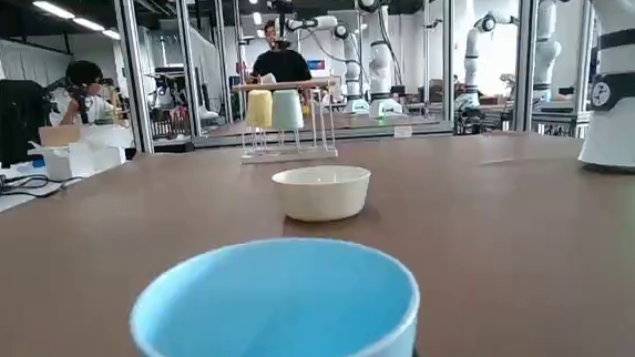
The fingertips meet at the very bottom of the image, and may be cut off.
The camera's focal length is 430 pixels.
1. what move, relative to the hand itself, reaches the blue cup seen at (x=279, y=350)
0.6 centimeters left, 0.2 centimeters down, 0.0 centimeters back
